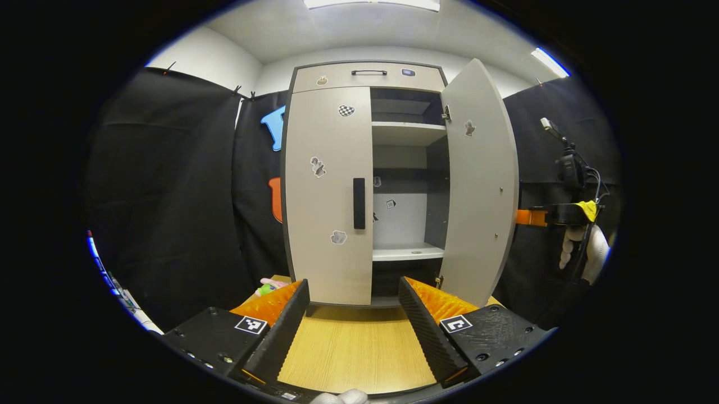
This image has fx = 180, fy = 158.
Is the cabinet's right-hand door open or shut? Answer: Open
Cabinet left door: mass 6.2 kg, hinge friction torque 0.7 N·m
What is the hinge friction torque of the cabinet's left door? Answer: 0.7 N·m
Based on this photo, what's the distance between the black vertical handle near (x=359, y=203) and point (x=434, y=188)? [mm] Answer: Approx. 366 mm.
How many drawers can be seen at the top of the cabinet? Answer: One
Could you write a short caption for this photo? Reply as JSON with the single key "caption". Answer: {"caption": "A two-door cabinet with stickers on its front, seen between the black and orange jaws of a gripper"}
